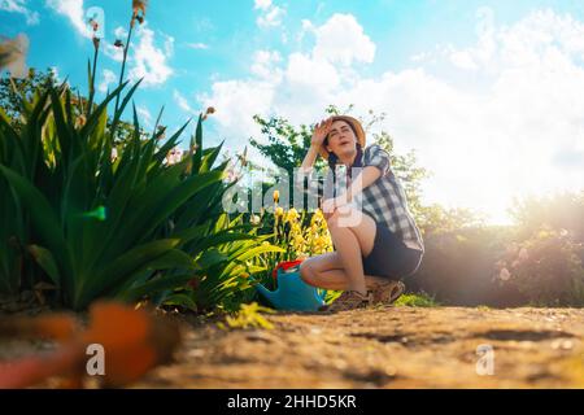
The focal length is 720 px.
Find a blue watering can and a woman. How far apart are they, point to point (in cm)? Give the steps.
Blue watering can: at (292, 293), depth ~ 364.2 cm
Woman: at (375, 225), depth ~ 344.1 cm
Offset in the image plane ~ 52.8 cm
Depth offset = 364.2 - 344.1 = 20.1 cm
Straight-line distance = sqrt(offset in the image plane**2 + depth offset**2) = sqrt(52.8**2 + 20.1**2) = 56.5 cm
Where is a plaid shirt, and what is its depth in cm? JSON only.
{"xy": [383, 197], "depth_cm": 347.9}
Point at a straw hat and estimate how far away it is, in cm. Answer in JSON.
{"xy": [354, 127], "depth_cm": 373.8}
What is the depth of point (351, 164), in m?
3.619
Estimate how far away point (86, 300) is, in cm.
231.7
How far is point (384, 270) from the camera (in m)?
3.478
